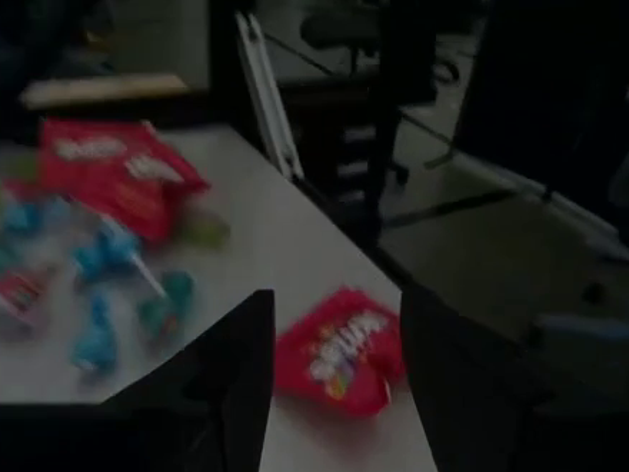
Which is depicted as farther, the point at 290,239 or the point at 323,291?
the point at 290,239

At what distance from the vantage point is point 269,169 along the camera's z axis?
1.277 ft

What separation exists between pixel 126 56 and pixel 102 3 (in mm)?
3214

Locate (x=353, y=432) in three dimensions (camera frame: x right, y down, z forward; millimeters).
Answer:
(17, 87, 204)

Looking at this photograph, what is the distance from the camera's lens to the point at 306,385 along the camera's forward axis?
20.9 cm

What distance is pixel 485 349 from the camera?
2.97 inches

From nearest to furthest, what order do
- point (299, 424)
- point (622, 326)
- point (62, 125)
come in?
point (299, 424) < point (62, 125) < point (622, 326)

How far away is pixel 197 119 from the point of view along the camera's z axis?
0.450m

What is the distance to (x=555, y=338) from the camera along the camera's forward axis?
145.0cm

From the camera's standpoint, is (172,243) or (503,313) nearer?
(172,243)

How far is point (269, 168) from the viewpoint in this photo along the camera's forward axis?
392 millimetres

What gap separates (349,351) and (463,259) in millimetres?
1657

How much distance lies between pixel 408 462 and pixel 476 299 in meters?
1.499

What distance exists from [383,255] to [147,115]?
0.275 metres

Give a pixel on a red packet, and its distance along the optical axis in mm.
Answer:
[333, 348], 222 mm

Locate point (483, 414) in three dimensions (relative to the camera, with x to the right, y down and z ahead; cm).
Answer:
(2.5, 2.7, 7.0)

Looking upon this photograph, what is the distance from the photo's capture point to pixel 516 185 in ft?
7.539

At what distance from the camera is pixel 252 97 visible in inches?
16.72
